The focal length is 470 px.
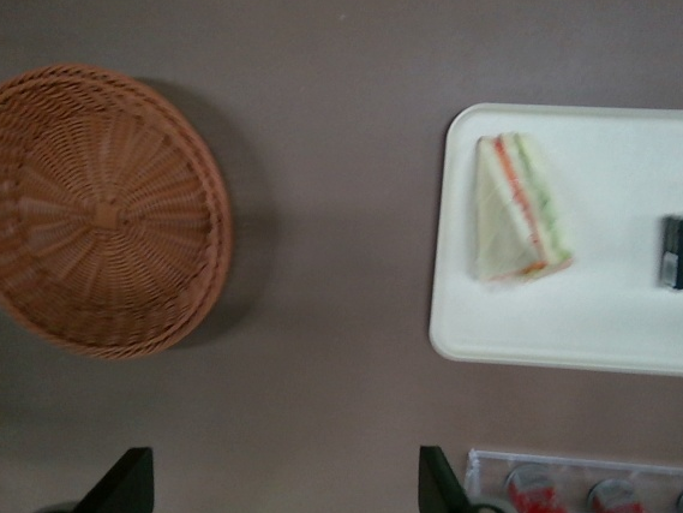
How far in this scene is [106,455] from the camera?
0.60 meters

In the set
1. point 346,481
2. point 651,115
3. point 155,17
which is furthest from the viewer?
point 346,481

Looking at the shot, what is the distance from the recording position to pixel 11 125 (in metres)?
0.47

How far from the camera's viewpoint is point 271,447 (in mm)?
568

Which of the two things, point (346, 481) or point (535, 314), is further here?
point (346, 481)

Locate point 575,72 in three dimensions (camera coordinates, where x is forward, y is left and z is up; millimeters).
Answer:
(436, -221, 173)

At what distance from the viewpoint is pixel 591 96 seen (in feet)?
1.44

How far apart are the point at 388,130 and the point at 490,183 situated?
0.11 meters

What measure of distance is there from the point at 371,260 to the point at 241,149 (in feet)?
0.58

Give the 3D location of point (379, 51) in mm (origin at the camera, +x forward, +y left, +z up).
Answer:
(451, -37, 198)

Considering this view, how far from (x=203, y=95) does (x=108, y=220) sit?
0.17 m

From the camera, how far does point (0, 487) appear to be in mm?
627

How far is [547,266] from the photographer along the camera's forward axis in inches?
14.40

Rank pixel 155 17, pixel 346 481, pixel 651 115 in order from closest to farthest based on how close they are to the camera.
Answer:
1. pixel 651 115
2. pixel 155 17
3. pixel 346 481

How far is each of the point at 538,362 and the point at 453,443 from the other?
14.0cm

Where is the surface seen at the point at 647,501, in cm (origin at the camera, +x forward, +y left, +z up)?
(52.9, -35.6, -28.5)

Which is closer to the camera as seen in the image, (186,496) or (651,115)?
(651,115)

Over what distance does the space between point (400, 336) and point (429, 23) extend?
1.049ft

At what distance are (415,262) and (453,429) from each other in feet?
0.68

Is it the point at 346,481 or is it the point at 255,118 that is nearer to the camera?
the point at 255,118

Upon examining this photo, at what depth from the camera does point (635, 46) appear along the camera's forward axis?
425 mm

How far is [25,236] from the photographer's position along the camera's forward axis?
51.8 cm

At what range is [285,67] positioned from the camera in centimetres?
46.3
